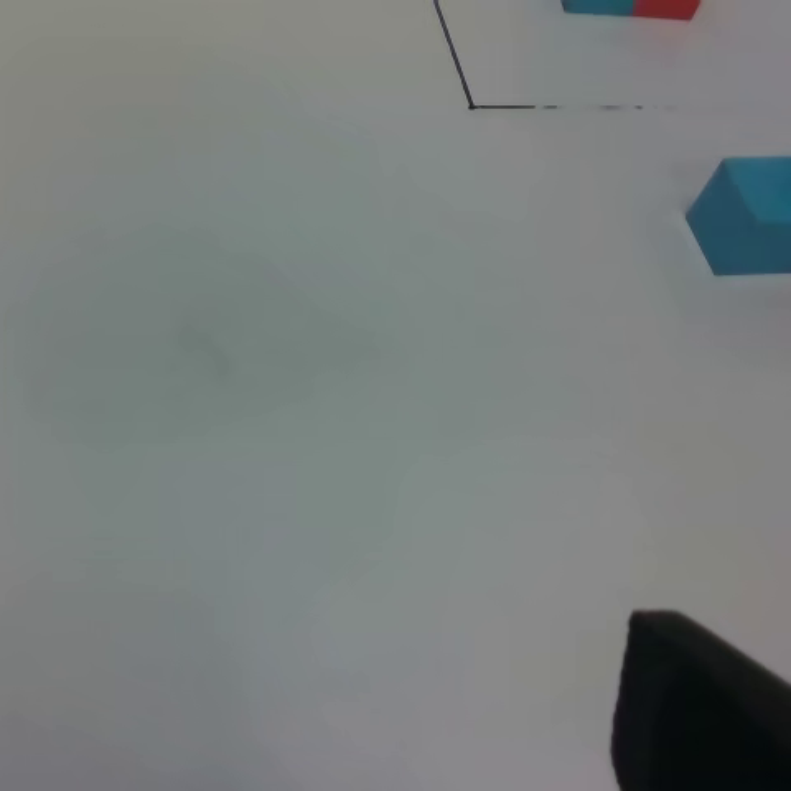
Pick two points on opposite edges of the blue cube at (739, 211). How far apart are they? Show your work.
True size ≈ 5.2 cm
Edges: (739, 159), (739, 274)
Size in pixels = 274 − 159 = 115 px
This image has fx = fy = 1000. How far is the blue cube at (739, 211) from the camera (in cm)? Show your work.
Depth = focal length × true size / size in pixels = 1000 × 5.2 / 115 = 45.2 cm
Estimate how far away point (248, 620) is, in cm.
34.8
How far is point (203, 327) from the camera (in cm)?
42.5
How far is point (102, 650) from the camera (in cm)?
33.7
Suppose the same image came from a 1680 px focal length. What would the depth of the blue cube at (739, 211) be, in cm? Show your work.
Depth = focal length × true size / size in pixels = 1680 × 5.2 / 115 = 76.0 cm
